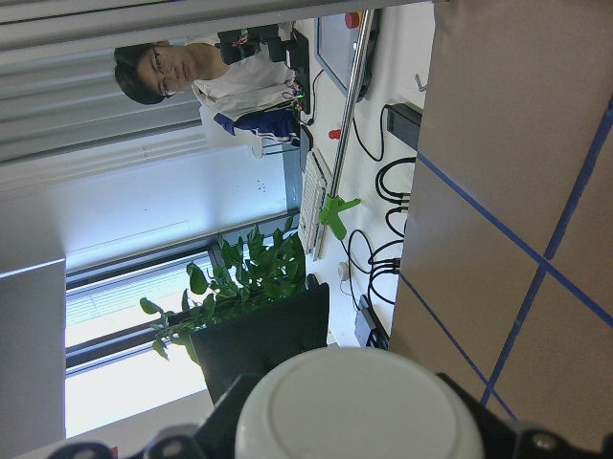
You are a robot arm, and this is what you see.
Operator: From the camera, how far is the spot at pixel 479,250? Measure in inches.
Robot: 21.8
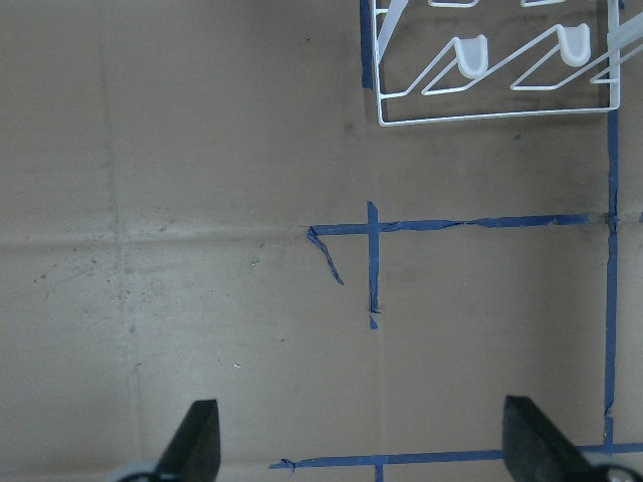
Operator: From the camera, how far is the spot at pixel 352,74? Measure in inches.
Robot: 17.7
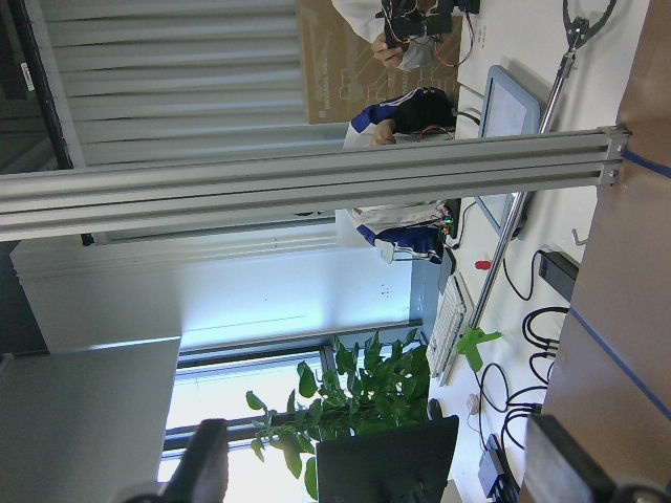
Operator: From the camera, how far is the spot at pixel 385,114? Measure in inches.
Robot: 61.1
